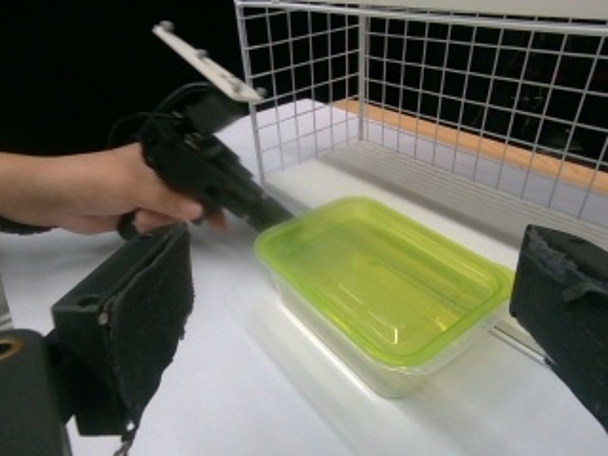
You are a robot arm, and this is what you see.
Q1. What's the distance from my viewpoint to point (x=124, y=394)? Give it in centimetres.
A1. That's 6.7 cm.

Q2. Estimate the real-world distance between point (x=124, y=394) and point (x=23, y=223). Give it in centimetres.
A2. Around 33.3 cm.

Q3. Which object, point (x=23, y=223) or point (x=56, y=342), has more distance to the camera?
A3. The more distant is point (x=23, y=223).

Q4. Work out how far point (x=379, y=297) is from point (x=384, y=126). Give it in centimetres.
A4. About 34.5 cm.

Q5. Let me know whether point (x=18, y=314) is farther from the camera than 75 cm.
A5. no

